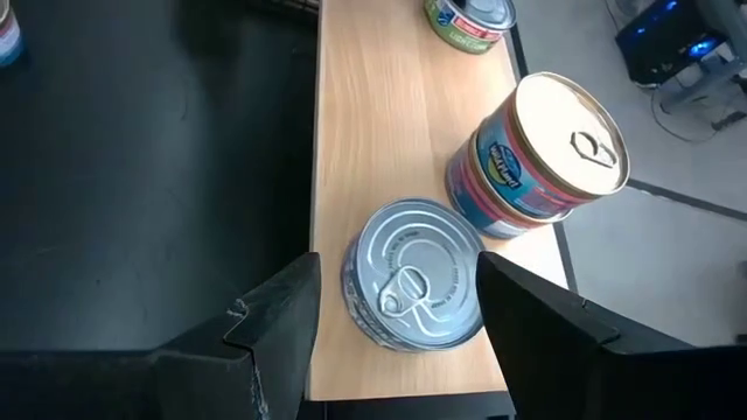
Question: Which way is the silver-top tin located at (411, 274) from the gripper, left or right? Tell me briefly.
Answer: Right, that's it.

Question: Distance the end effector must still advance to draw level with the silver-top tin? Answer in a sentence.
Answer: That'd be 85 mm.

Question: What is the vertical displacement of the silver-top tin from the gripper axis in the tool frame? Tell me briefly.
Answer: About 52 mm down.

